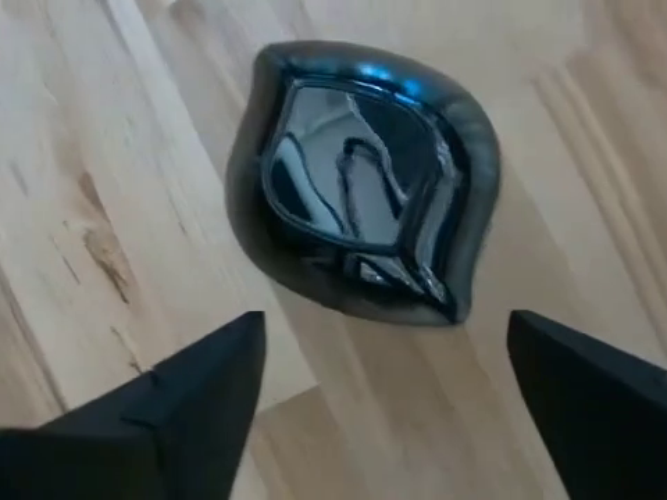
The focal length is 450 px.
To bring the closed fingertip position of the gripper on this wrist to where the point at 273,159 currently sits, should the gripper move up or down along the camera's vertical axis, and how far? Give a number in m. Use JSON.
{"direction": "up", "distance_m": 0.043}

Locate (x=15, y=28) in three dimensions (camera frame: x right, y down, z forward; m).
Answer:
(-0.122, -0.085, 0.176)

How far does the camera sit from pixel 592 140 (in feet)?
0.436

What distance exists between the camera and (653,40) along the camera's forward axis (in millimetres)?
130

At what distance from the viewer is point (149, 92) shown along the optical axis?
6.44 inches

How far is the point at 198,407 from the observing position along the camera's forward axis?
0.230ft

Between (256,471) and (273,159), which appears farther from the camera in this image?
(256,471)

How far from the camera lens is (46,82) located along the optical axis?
17.2 centimetres

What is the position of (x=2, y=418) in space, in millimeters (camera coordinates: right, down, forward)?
(-124, 63, 171)

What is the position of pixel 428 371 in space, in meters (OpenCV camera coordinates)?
(0.030, 0.038, 0.141)

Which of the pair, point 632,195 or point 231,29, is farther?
point 231,29

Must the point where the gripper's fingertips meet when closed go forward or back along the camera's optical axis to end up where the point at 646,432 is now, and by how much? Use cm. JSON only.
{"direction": "back", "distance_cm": 4.7}

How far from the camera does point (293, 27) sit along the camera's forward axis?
0.154 meters

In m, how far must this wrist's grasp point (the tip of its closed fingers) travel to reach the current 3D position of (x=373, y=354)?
0.039

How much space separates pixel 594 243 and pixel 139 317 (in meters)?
0.152

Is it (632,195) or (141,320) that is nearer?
(632,195)

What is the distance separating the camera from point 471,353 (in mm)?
138

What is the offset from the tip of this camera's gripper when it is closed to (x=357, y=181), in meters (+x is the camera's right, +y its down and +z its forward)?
(-0.009, -0.036, 0.008)

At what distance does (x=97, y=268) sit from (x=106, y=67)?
0.074m

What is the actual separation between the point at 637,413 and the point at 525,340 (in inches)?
1.25

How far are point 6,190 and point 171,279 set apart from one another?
7.7 cm

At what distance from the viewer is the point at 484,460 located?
0.137 metres

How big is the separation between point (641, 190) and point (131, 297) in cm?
17.1

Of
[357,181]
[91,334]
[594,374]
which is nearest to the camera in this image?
[594,374]

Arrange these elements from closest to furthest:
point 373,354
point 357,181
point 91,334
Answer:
point 357,181 < point 373,354 < point 91,334

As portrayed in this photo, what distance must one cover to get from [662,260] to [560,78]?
0.063 m

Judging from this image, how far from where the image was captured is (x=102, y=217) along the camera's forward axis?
0.544 feet
